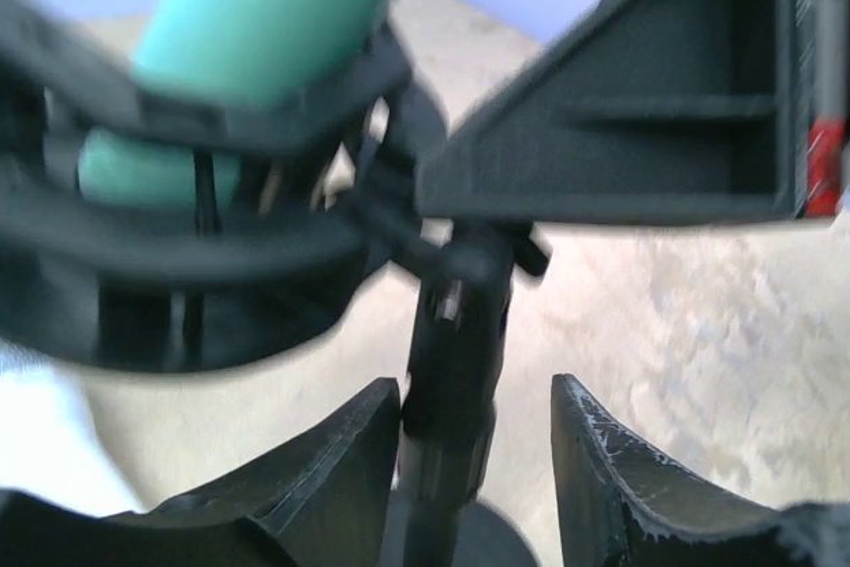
approach-axis distance from the gripper tips to the green microphone @ (263, 22): 0.5 inches
the white microphone @ (14, 440) z distance from camera: 8.3 inches
the green microphone @ (263, 22) L/R of the jaws: left
